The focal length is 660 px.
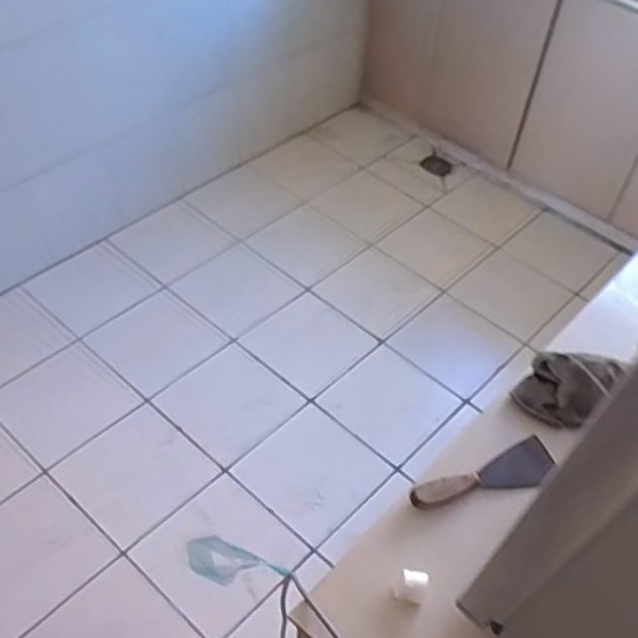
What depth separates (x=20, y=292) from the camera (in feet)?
6.391

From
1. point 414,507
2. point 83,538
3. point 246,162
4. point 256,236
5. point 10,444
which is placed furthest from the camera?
point 246,162

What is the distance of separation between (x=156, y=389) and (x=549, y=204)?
1535mm

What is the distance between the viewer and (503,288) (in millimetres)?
2180

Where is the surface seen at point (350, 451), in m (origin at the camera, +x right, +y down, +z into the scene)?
(0.081, 0.344, 1.670)

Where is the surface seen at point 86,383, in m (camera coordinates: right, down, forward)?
(-0.617, 0.178, 1.776)

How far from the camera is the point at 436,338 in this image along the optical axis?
198.3 cm

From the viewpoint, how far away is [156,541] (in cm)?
148.4

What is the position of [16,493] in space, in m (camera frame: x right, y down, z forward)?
(-0.710, 0.414, 1.544)

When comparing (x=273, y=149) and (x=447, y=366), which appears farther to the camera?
(x=273, y=149)

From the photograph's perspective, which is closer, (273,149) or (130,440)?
(130,440)

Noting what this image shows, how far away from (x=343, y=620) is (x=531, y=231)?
1.940 meters

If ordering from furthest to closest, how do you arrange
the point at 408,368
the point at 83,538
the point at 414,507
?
the point at 408,368 → the point at 83,538 → the point at 414,507

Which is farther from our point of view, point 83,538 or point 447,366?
point 447,366

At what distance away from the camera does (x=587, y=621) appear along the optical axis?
570 millimetres

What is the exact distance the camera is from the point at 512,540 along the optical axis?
48.9 centimetres

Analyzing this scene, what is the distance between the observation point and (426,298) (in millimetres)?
2098

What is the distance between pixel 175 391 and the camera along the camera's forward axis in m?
1.808

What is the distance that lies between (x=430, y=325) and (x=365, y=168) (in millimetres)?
820

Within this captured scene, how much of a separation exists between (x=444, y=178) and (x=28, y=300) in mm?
1556

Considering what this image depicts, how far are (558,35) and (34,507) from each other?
205.0cm

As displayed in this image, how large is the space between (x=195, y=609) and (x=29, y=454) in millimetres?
578

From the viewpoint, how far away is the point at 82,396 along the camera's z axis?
174.4 centimetres
